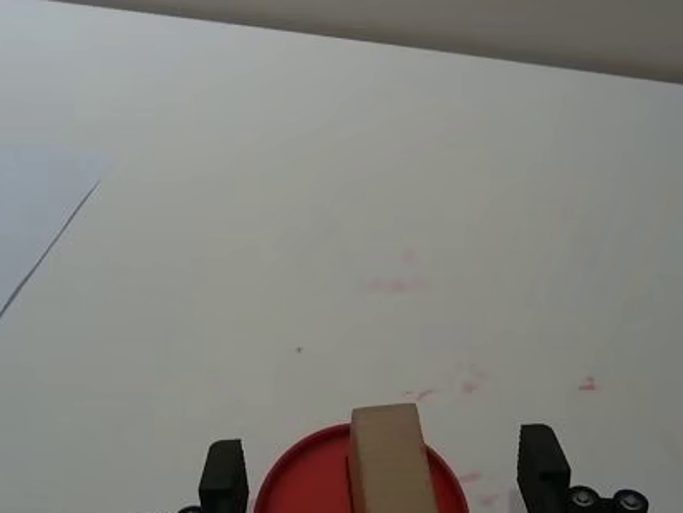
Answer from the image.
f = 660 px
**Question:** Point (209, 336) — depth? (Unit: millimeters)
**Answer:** 254 mm.

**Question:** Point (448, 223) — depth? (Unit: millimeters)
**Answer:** 296 mm.

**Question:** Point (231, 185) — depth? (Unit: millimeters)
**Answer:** 313 mm.

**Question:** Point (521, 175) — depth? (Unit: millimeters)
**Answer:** 316 mm.

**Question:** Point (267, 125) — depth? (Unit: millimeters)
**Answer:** 340 mm.

